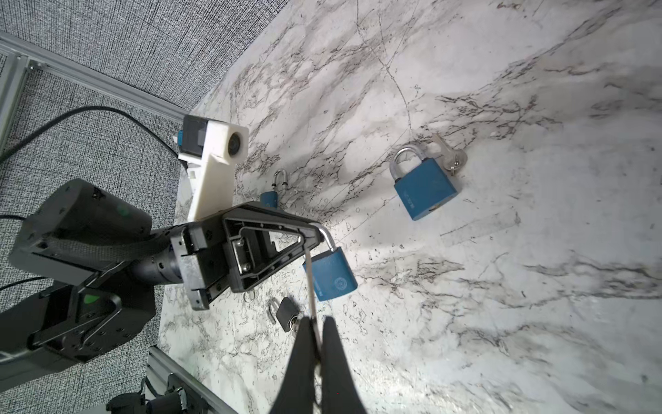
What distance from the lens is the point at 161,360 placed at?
0.61 m

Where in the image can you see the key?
(310,286)

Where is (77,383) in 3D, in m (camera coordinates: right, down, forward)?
(-0.625, 0.446, 0.593)

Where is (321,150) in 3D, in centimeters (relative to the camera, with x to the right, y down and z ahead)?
(0.0, -6.6, 33.5)

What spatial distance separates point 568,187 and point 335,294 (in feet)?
0.60

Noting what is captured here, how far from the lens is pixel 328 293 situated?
0.629 feet

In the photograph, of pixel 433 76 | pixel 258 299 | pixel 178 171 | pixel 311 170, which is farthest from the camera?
pixel 178 171

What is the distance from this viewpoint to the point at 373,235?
0.26 m

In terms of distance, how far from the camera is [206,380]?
1.462ft

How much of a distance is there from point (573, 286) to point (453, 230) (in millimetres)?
77

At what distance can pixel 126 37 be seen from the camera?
1.979 ft

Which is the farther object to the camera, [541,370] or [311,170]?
[311,170]

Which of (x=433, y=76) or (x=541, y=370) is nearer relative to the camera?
(x=541, y=370)

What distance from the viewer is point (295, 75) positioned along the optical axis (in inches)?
16.28

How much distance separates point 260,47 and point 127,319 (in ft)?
1.75

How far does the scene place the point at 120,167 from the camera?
73.3 centimetres

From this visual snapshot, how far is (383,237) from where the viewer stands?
0.25 meters

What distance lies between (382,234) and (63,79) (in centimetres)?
98.0
